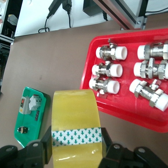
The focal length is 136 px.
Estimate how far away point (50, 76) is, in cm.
73.4
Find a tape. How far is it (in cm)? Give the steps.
Position in the image: (76, 112)
Endpoints: (51, 128), (100, 128)
Apparent size = 100 - 51 = 49 px
True size ≈ 5.1 cm
Depth = focal length * true size / apparent size = 136 * 5.1 / 49 = 14.2 cm
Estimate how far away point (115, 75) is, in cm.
42.2
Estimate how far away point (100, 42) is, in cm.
50.5
